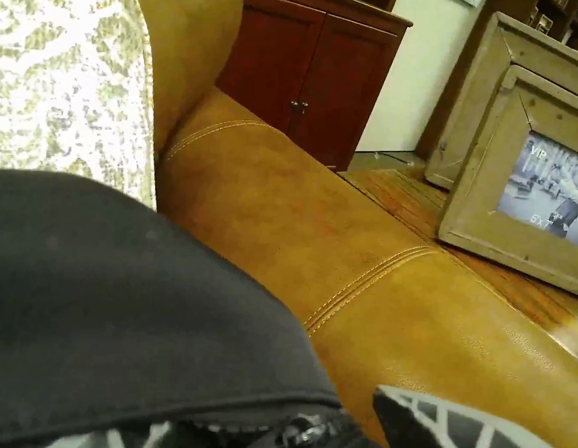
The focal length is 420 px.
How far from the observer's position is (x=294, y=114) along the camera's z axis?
1.64m

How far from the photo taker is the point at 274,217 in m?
0.42

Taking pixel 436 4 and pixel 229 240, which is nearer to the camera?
pixel 229 240

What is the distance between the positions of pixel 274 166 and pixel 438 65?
267.1 centimetres

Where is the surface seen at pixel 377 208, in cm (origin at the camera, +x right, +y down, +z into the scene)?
(10.1, -2.0, 47.8)

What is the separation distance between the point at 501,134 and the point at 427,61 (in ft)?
7.83

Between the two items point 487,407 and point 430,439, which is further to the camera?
point 487,407

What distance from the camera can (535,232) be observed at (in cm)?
58.1

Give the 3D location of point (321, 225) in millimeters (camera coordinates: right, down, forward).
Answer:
(32, -1, 414)

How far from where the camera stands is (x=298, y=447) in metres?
0.09

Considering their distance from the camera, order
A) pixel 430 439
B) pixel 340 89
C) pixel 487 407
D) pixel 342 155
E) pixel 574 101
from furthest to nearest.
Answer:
pixel 342 155 → pixel 340 89 → pixel 574 101 → pixel 487 407 → pixel 430 439

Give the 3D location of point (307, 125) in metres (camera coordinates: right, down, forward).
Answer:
(0.076, -0.402, 1.727)

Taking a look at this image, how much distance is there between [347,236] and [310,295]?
0.08 m

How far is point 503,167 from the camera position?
1.839ft

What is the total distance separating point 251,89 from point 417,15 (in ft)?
4.74

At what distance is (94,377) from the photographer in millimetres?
84

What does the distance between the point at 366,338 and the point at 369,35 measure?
1.56m

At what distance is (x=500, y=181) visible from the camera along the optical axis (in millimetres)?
565

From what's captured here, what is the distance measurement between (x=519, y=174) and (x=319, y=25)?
3.632 ft

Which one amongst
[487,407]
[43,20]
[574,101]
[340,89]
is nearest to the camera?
[43,20]

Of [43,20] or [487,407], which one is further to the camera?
[487,407]

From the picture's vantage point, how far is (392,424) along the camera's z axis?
0.09 meters

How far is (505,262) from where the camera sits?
1.902 feet
